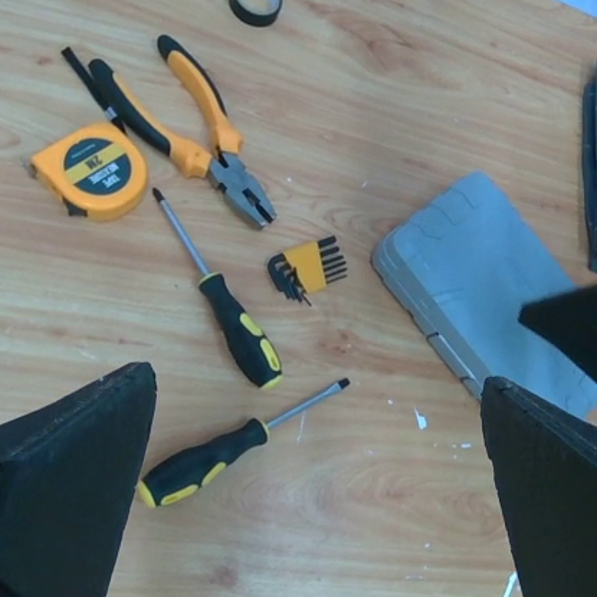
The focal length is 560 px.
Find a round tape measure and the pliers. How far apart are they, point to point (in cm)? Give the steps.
Round tape measure: at (94, 169), depth ≈ 35.7 cm
Pliers: at (220, 166), depth ≈ 39.5 cm
Difference across the image ≈ 7.5 cm
Depth difference = 39.5 - 35.7 = 3.8 cm
Straight-line distance = sqrt(difference across the image^2 + depth difference^2) = sqrt(7.5^2 + 3.8^2) = 8.4 cm
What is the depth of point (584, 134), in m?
0.56
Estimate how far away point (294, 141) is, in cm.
44.1
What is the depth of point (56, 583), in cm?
9.7
